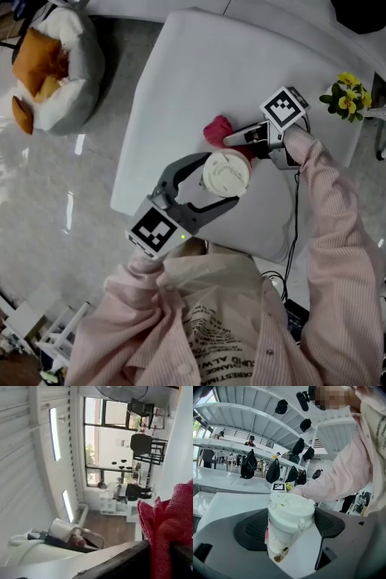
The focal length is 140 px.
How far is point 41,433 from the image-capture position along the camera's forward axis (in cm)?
310.5

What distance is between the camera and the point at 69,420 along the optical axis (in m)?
4.524

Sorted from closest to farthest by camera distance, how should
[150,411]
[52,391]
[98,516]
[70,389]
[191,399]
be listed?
[191,399] → [150,411] → [52,391] → [70,389] → [98,516]

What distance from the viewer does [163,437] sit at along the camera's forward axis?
3072 mm

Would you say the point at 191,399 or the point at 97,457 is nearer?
the point at 191,399

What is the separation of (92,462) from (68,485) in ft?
4.097

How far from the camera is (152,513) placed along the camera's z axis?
98 mm

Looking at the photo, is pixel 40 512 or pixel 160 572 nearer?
pixel 160 572

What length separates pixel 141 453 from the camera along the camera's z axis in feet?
8.492

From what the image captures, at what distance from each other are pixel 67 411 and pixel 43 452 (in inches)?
73.44

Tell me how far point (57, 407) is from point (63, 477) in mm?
1924

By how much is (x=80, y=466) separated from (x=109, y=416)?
195.8 cm

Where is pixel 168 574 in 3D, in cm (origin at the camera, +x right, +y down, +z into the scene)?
(4.4, 6.6, 7.9)

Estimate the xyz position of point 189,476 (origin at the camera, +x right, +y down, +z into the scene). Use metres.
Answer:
(0.130, -0.008, 0.167)

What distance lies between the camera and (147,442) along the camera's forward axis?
249.9cm

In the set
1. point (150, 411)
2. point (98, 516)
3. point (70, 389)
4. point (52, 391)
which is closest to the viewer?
point (150, 411)

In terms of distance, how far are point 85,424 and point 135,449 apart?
2727 mm

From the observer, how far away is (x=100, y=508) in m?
5.346

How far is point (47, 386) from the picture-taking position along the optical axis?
3.084 meters

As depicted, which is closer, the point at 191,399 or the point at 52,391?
the point at 191,399

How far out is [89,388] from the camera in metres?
3.855

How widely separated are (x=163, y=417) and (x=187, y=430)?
3.641 meters

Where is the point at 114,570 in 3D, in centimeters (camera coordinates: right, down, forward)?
(0.6, 4.8, 7.2)
